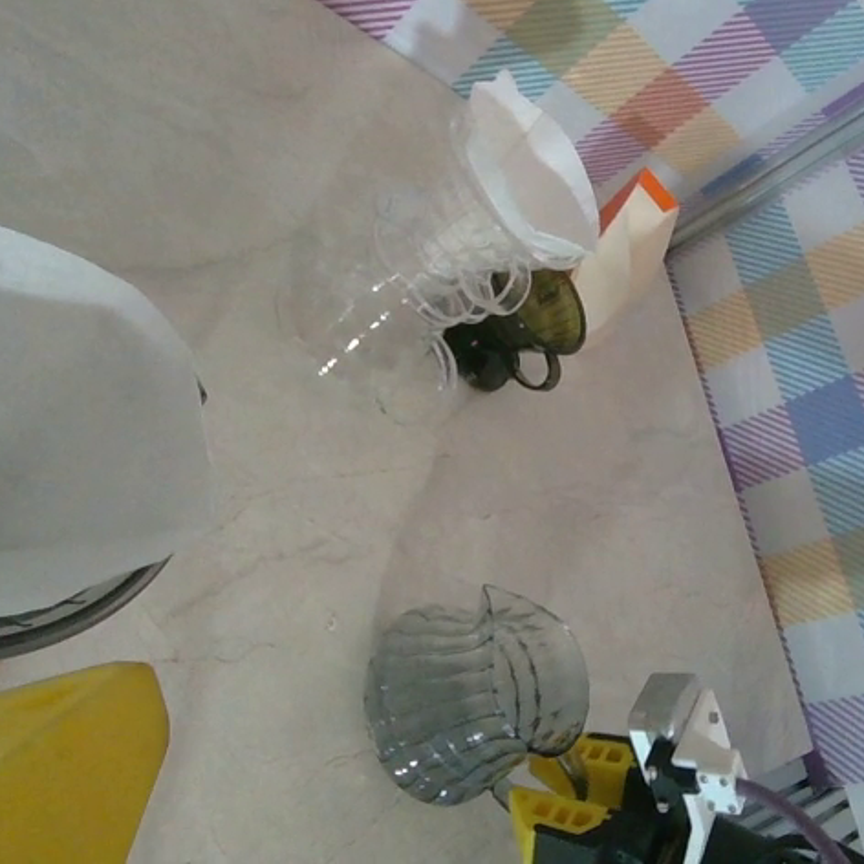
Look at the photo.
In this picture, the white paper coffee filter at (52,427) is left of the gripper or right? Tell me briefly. Relative to my fingers, the white paper coffee filter at (52,427) is on my left.
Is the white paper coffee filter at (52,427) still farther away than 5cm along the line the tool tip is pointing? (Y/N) Y
